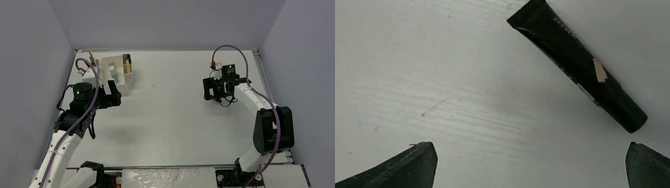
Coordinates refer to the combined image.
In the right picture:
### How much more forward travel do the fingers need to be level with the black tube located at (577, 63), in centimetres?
6.5 centimetres in the pointing direction.

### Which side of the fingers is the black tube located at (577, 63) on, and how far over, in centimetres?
My estimate is 2.8 centimetres right.

